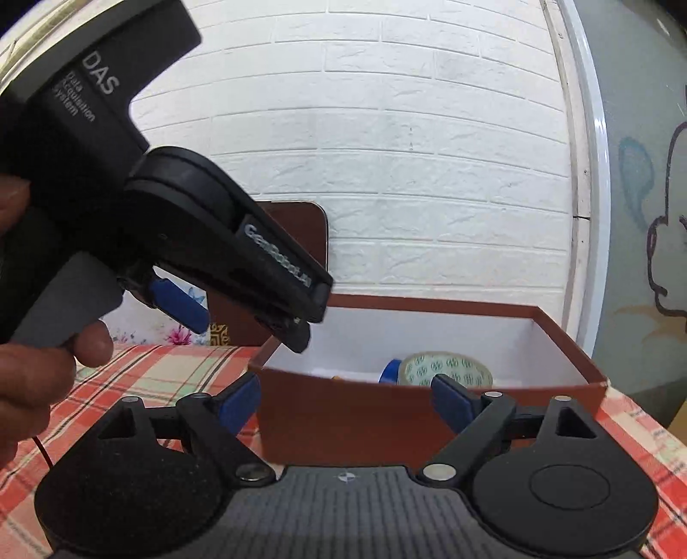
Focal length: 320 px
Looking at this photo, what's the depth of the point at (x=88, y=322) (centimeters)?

8.2 cm

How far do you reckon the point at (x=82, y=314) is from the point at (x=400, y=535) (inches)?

4.4 in

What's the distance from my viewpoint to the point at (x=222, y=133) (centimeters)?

46.3 cm

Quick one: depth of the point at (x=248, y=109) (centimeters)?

45.5 cm

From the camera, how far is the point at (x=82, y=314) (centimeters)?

7.9 cm

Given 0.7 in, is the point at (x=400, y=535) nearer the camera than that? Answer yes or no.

no

